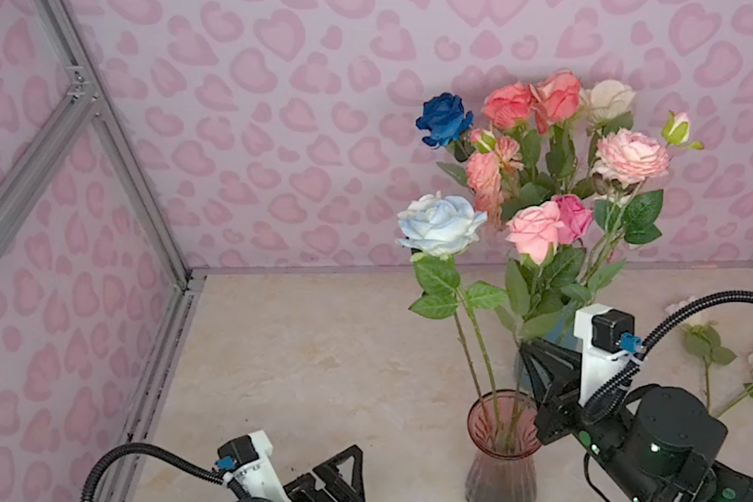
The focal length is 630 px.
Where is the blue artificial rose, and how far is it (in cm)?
(446, 120), 79.3 cm
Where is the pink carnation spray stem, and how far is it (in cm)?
(487, 169), 76.3 cm
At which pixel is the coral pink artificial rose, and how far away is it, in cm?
(506, 105), 81.4 cm
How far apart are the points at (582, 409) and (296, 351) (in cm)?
64.6
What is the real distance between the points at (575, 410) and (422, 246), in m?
0.222
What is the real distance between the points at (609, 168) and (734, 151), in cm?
56.1
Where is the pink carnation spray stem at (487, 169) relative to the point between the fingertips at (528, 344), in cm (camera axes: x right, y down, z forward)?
-3.9, -20.9, 8.3
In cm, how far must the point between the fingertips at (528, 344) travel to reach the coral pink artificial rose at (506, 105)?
33.3
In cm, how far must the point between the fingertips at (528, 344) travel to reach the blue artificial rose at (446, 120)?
31.3
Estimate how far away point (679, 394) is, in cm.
52.2
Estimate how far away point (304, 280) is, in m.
1.234
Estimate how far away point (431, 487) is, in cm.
95.0
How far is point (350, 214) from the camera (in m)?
1.167
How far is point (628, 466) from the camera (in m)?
0.566
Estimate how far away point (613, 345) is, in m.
0.555
